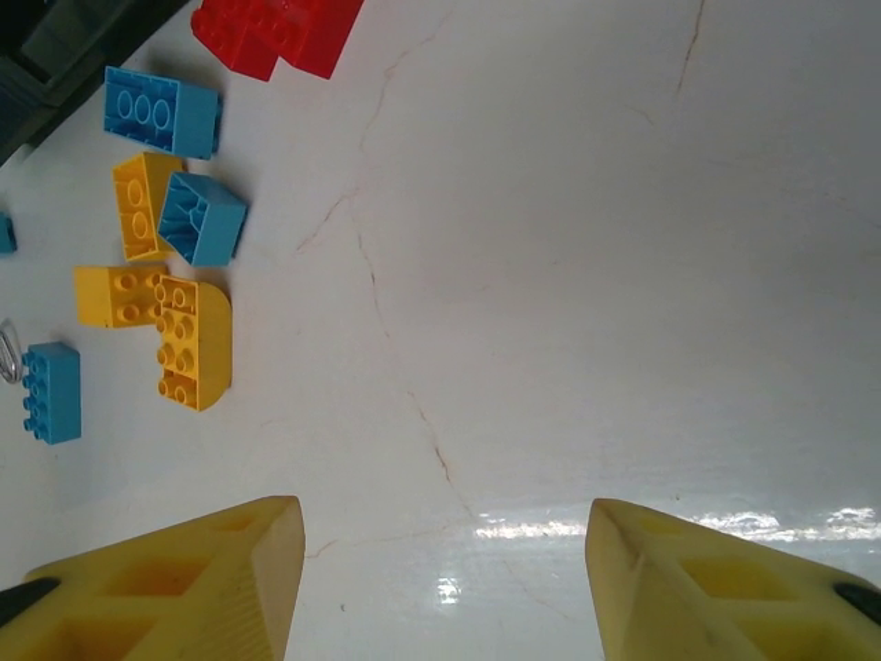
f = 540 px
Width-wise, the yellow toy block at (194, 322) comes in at 0.034 m.
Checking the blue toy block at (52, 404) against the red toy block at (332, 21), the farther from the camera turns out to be the blue toy block.
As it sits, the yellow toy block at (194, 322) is 0.023 m tall.
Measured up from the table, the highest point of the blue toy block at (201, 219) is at 0.023 m.
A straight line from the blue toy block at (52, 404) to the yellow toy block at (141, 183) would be 0.194 m long.
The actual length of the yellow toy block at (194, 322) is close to 0.062 m.
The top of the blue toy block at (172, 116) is 0.023 m above the table.
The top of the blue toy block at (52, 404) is 0.024 m above the table.
